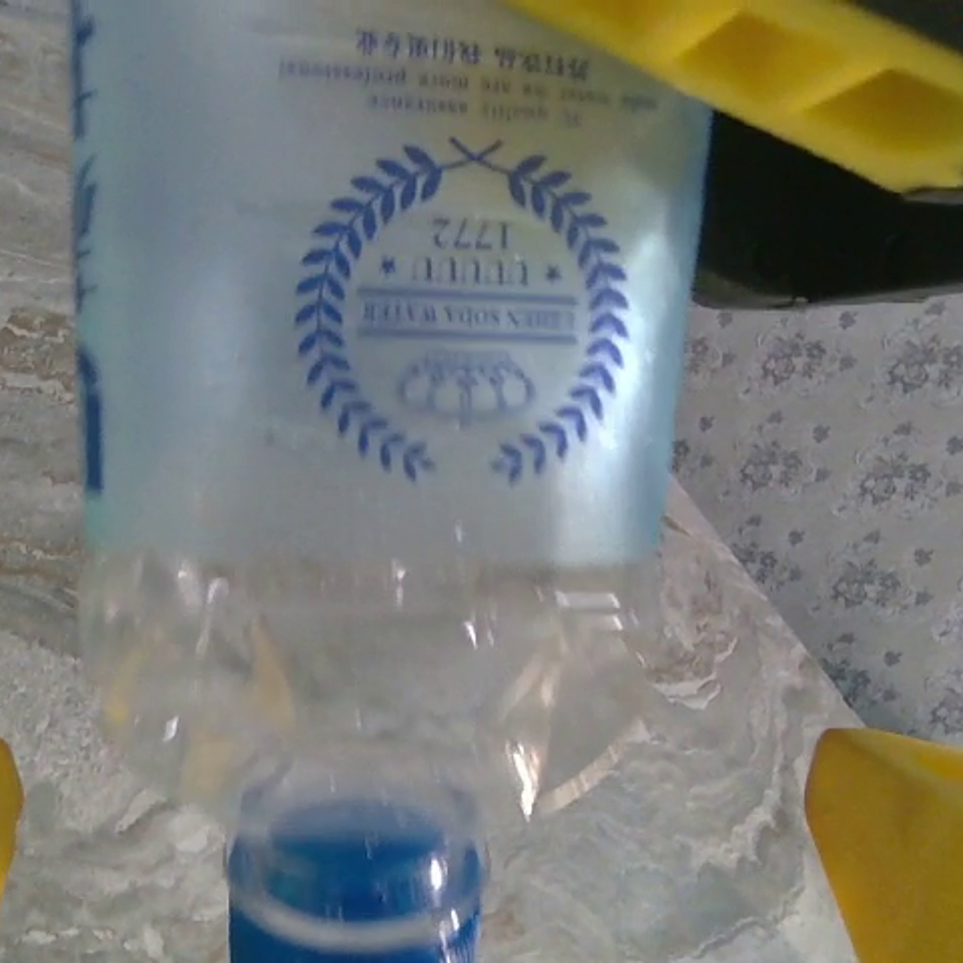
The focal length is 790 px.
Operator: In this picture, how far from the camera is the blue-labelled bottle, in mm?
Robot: 67
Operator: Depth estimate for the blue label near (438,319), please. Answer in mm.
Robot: 69
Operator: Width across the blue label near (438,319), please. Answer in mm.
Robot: 30
